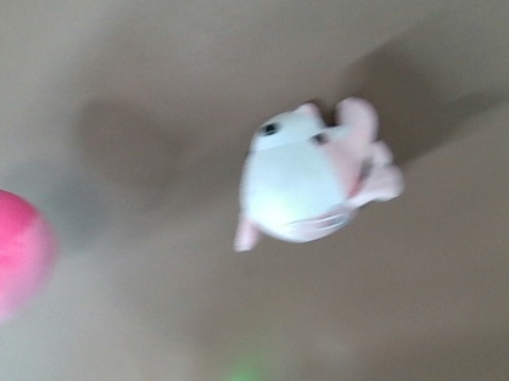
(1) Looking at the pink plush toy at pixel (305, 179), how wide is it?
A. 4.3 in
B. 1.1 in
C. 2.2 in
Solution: A
